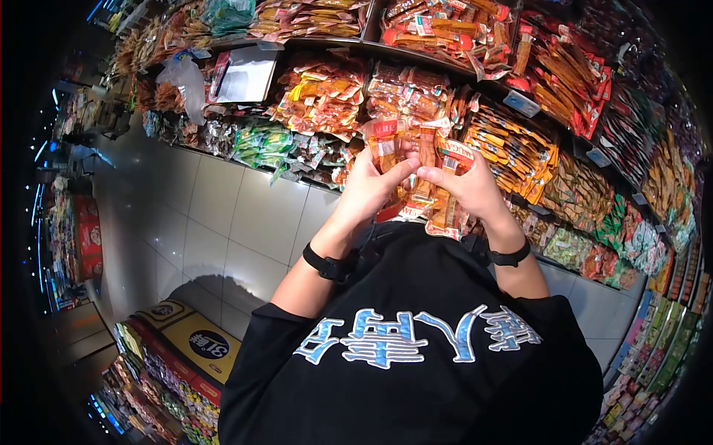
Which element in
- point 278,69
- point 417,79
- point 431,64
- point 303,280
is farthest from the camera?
point 278,69

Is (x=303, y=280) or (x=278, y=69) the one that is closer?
(x=303, y=280)

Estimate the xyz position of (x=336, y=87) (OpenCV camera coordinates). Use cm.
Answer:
(-9.3, -35.9, 53.4)

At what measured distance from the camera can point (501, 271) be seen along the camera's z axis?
1.063ft

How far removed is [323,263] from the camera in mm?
304

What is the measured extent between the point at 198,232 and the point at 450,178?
6.834 ft

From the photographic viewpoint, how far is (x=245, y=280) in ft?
5.25

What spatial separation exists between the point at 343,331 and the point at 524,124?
24.35 inches

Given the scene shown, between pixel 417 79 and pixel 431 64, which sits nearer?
pixel 431 64

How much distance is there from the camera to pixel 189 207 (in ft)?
5.22

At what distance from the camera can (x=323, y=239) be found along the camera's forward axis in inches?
11.68

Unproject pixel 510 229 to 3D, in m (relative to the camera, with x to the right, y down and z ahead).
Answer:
(0.187, 0.012, 0.269)

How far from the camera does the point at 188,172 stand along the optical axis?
154.0 cm

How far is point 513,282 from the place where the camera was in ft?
1.02

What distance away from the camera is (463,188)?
267 mm

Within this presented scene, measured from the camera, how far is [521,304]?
0.29 metres

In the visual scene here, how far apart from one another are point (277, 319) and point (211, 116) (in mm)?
1104

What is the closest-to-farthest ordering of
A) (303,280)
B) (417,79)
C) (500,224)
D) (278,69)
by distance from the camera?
(500,224), (303,280), (417,79), (278,69)

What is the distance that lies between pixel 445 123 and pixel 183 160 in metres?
2.27

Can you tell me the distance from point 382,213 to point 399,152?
0.09m

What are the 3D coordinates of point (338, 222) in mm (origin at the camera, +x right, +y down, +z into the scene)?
(-41, 2, 286)

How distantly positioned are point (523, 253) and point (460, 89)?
0.46 m

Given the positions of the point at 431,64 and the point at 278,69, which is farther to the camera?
the point at 278,69
